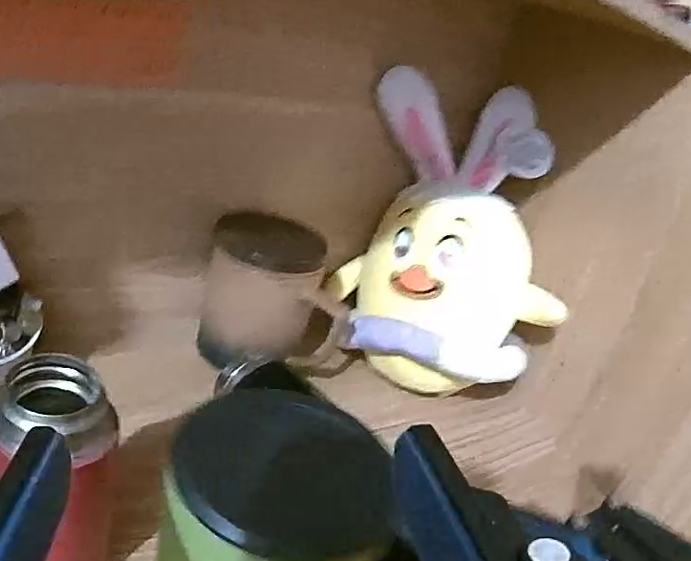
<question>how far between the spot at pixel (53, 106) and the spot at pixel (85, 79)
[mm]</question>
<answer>30 mm</answer>
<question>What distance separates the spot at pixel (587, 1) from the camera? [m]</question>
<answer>0.314 m</answer>
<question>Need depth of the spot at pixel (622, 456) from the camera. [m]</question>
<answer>0.448 m</answer>
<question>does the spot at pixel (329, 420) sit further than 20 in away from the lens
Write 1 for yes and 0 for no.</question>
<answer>0</answer>
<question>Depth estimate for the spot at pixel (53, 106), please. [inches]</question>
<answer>14.2 in</answer>
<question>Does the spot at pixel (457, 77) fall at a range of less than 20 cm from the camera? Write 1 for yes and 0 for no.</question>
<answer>0</answer>
